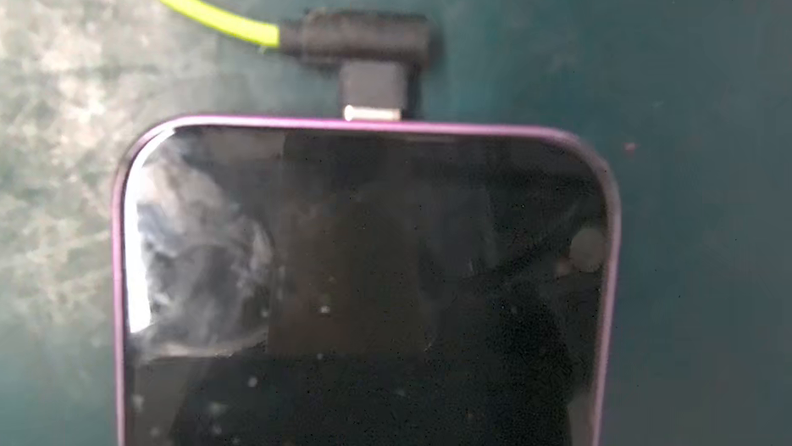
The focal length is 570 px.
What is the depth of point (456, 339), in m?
0.075
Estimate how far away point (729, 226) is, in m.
0.094
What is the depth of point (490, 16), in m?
0.088
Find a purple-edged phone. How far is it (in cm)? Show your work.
Pixel: (364, 287)
Edges: (120, 445), (595, 445)
Apparent size = 595 - 120 = 475 px
Real size ≈ 6.4 cm
Depth = focal length × real size / apparent size = 570 × 6.4 / 475 = 7.7 cm
